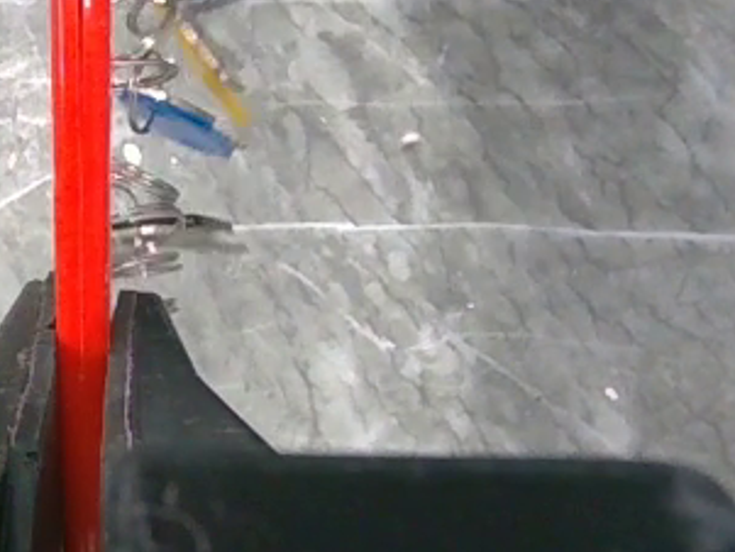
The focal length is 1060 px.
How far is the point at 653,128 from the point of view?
0.345 m

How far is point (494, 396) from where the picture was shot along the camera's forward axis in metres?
0.352

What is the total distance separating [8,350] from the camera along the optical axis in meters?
0.112

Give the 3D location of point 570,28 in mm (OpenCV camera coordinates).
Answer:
(62, -78, 347)

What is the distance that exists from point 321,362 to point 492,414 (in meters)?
0.055

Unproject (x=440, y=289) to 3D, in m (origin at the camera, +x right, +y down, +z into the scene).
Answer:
(0.021, 0.004, 0.353)

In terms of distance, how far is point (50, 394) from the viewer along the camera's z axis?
10.2 centimetres

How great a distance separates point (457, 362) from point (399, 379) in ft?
0.063

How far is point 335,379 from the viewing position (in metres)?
0.357

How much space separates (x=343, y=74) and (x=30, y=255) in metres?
0.127

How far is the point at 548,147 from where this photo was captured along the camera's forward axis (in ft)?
1.143

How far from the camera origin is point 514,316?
0.351 metres

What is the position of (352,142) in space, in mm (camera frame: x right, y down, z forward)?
(-6, -44, 354)

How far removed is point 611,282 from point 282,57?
0.126 m

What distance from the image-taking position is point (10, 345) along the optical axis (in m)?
0.114

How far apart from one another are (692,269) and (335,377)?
0.370 ft

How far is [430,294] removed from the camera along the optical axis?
35.3 cm
